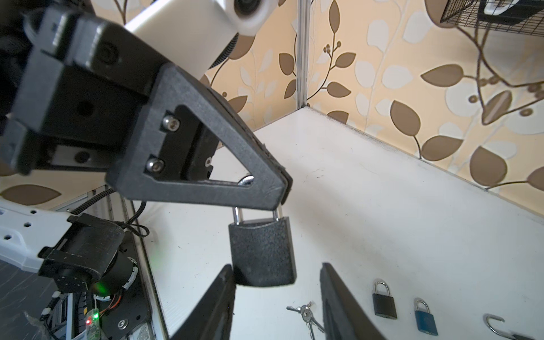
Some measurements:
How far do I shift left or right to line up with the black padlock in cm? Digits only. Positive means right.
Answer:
-0.7
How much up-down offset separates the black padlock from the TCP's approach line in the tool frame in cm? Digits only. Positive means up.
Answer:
1.3
